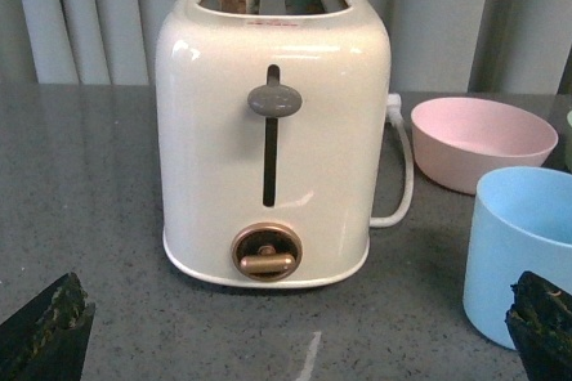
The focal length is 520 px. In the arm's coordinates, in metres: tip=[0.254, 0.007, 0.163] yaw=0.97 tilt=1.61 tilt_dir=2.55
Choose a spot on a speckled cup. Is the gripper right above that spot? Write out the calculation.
Speckled cup: pixel (544, 254)
Going straight down, the gripper lands: below the picture
Offset right in the picture: about 0.133 m
Offset up in the picture: about 0.113 m
Picture right, in the arm's axes = (cos(yaw), sin(yaw)) = (cos(0.97), sin(0.97)) = (0.565, 0.825)
Picture up, in the arm's axes = (-sin(yaw), cos(yaw)) = (-0.825, 0.565)
Move = offset right * picture right + offset up * picture up = 0.133 * (0.565, 0.825) + 0.113 * (-0.825, 0.565) = (-0.018, 0.174) m
New position = tip + move = (0.254, 0.007) + (-0.018, 0.174) = (0.236, 0.181) m
Length of the move = sqrt((-0.018)^2 + 0.174^2) = 0.175 m
Lined up (within 0.02 m)? 0.175 >= 0.02, so no
